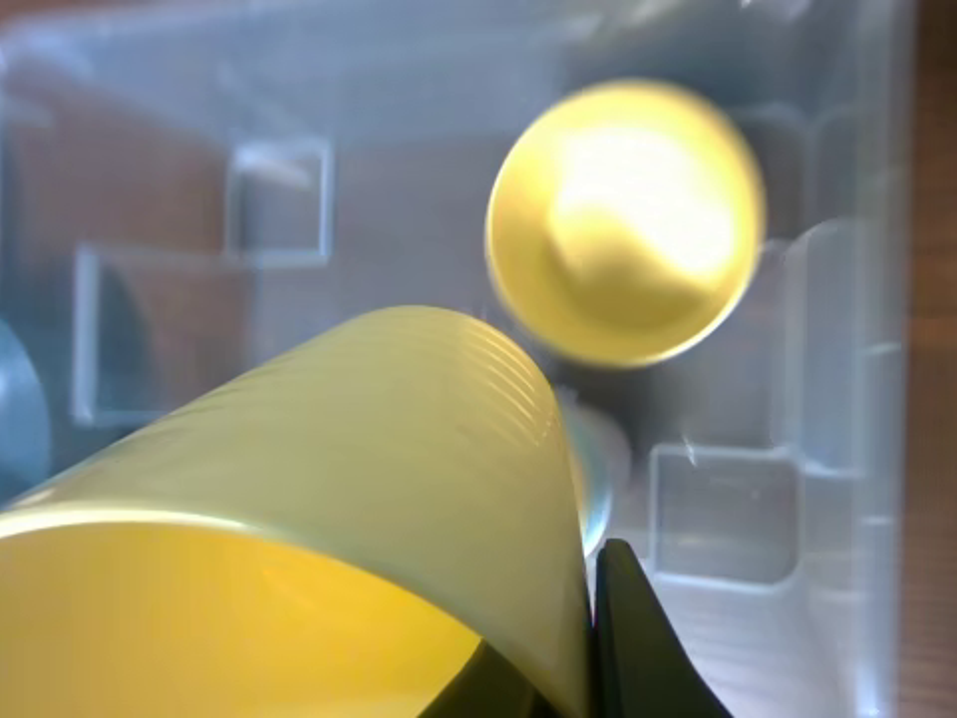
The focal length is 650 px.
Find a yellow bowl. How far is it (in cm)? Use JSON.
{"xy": [625, 230], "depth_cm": 31.2}
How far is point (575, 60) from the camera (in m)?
0.273
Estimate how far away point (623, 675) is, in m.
0.061
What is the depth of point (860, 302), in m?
0.313
